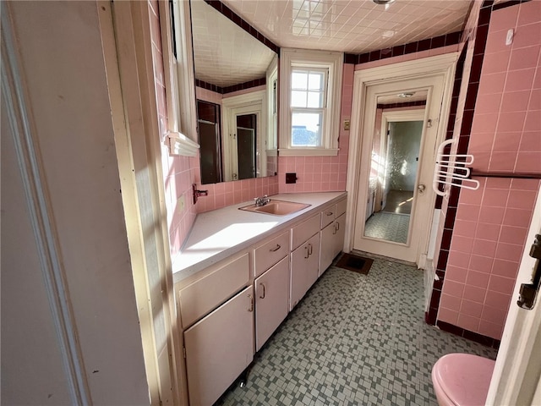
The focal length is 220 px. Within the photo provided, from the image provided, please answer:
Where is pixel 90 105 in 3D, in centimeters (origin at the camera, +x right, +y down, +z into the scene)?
(-30, -16, 37)

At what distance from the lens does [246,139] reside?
75.4 inches

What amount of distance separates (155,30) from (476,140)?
182cm

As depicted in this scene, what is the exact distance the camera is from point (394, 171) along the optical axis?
2637 mm

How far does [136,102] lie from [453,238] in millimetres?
1925

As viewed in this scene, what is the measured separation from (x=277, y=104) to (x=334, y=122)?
28.4 inches

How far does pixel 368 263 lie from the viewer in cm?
264

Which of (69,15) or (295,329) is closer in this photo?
(69,15)

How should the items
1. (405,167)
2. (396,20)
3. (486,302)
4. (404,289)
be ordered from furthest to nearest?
(405,167) → (404,289) → (396,20) → (486,302)

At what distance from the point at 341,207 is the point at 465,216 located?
47.3 inches

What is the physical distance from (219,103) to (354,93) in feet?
5.54

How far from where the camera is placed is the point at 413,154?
2.47 metres

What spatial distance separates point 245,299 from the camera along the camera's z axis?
3.82 feet

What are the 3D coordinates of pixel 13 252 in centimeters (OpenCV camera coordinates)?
(-38, 7, 32)

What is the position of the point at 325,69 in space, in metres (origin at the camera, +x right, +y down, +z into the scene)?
(0.62, -1.49, 2.44)

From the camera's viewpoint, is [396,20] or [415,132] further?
[415,132]

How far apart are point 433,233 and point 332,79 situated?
76.2 inches

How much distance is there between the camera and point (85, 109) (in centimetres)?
36

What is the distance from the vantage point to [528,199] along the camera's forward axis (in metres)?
1.27

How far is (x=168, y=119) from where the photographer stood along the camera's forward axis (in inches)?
35.5

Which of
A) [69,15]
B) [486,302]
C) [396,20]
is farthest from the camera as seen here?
[396,20]

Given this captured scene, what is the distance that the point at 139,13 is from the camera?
0.47 metres

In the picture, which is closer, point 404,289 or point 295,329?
point 295,329
